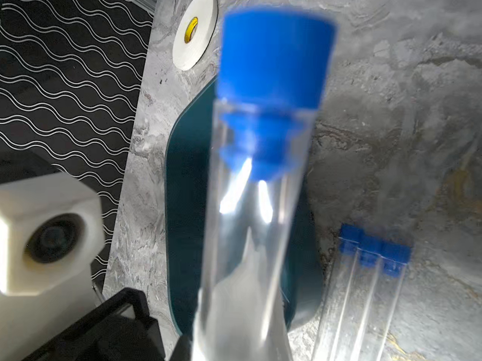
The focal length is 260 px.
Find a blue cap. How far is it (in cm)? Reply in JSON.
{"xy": [370, 245], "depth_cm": 18.2}
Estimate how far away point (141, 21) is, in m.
0.69
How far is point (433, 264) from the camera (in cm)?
16.3
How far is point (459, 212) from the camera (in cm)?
15.6
